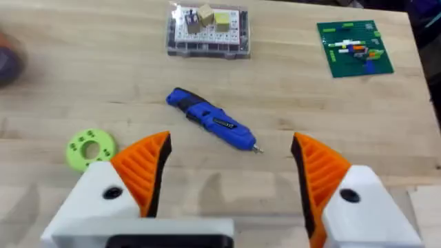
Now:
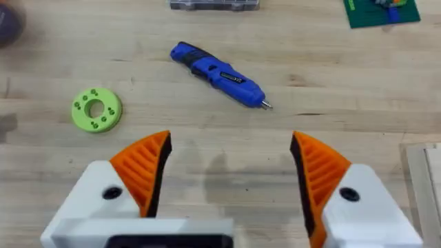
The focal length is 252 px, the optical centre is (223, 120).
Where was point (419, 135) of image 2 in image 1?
[400, 178]
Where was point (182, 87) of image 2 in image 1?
[177, 130]
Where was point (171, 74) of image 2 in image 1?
[166, 117]
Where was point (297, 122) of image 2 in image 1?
[287, 164]
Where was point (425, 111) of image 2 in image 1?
[404, 155]
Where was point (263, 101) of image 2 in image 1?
[254, 145]
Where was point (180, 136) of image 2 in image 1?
[175, 177]
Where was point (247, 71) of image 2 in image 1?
[238, 118]
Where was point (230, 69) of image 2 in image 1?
[223, 115]
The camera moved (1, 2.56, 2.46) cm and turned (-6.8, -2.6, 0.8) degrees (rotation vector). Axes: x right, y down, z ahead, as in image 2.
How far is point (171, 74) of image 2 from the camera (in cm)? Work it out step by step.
Match in image 1: (166, 117)
Lens distortion: small
With the camera's turn undone = (166, 117) rotated by (6.8, 2.6, -0.8) degrees = (177, 88)
Parallax in y = 88 - 74 = 14 px
Pixels from centre = 88 - 120 = -32 px
Depth = (focal length * move down - pixels from centre * move ahead) / parallax = (252 * 2.56 - (-32) * 2.46) / 14 = (645.12 - (-78.72)) / 14 = 723.84 / 14 = 51.7 cm
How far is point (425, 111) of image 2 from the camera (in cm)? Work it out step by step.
Match in image 1: (404, 155)
Lens distortion: small
With the camera's turn undone = (404, 155) rotated by (6.8, 2.6, -0.8) degrees = (420, 123)
Parallax in y = 123 - 111 = 12 px
Pixels from centre = 123 - 120 = 3 px
Depth = (focal length * move down - pixels from centre * move ahead) / parallax = (252 * 2.56 - 3 * 2.46) / 12 = (645.12 - 7.38) / 12 = 637.74 / 12 = 53.1 cm
